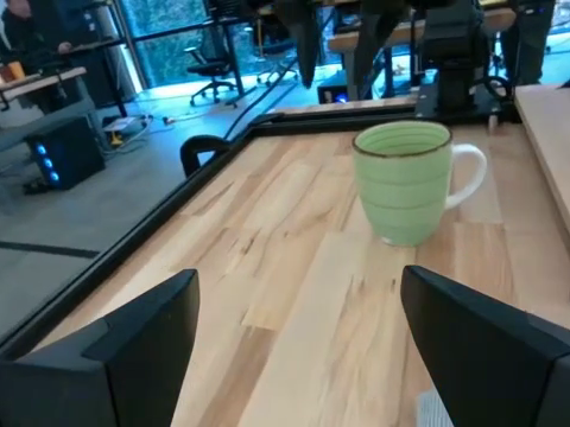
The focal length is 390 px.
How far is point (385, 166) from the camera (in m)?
0.327
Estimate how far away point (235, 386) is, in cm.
27.8
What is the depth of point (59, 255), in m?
2.251
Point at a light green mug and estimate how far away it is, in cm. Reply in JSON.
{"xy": [397, 195], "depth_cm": 33.6}
